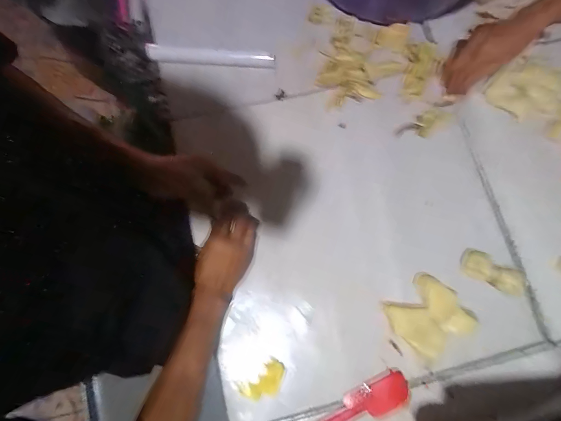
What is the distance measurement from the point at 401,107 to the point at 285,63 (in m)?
0.22

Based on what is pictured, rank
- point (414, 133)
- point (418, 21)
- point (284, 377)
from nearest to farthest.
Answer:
1. point (284, 377)
2. point (414, 133)
3. point (418, 21)

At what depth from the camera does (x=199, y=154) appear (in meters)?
0.51

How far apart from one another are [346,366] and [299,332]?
84 millimetres

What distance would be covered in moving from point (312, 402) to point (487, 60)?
1.896 feet

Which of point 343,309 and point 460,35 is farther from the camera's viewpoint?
point 460,35

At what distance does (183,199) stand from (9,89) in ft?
0.80

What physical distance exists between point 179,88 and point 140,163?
0.16 m

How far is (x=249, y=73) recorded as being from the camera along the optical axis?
56.0 centimetres

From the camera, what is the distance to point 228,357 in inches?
17.84

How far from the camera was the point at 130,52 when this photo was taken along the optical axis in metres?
0.76

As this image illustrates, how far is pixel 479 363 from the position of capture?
458 mm

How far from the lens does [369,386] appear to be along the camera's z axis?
443mm

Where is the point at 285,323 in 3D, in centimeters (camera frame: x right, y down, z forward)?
(0.8, 17.2, 46.8)

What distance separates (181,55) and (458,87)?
1.580 ft

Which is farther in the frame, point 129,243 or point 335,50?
point 335,50

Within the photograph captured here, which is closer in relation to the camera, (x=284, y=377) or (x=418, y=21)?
(x=284, y=377)

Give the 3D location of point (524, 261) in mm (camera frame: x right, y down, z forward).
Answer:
(393, 82, 491)

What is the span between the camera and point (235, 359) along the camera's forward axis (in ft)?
1.49

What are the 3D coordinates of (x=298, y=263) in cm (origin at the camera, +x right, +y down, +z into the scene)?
(3.0, 8.5, 49.6)

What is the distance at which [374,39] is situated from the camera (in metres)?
0.57

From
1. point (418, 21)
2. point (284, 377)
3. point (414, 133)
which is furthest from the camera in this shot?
point (418, 21)

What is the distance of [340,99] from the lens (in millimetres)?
551
